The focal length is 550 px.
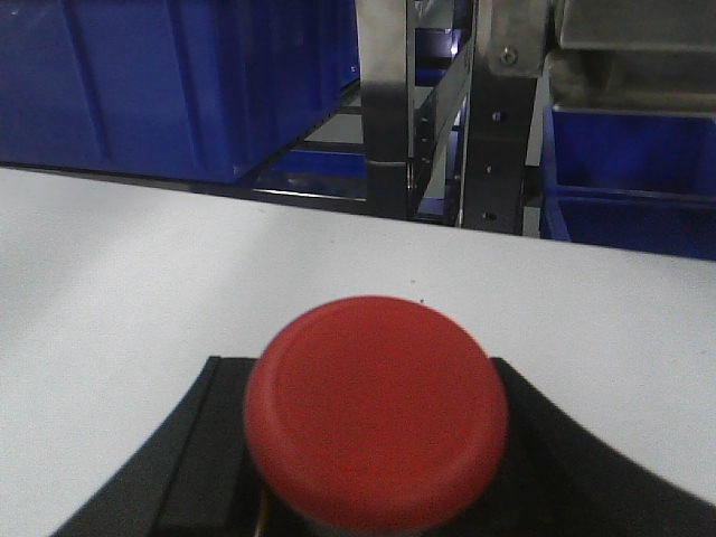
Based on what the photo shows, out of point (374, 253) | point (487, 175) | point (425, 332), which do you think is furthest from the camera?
point (487, 175)

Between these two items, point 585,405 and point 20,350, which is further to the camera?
point 20,350

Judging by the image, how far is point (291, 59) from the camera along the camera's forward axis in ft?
1.752

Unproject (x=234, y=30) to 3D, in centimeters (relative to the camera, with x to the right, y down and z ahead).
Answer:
(-9.7, -17.4, 43.6)

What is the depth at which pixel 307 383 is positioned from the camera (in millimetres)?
83

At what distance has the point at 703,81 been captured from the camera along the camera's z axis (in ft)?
0.917

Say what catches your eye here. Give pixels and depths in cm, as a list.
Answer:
- red button [375,408]: 8.0 cm

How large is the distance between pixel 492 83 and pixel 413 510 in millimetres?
408

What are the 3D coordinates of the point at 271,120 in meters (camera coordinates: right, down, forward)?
(-0.080, -0.122, 0.510)

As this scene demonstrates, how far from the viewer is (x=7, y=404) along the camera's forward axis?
256 mm

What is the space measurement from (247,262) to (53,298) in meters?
0.109

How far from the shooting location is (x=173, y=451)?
0.278 ft

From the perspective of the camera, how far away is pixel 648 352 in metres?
0.256

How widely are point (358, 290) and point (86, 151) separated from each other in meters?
0.348

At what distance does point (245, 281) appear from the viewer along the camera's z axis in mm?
315

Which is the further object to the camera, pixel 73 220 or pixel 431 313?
pixel 73 220

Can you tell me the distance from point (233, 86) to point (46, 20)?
0.168m

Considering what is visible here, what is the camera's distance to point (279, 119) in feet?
1.725
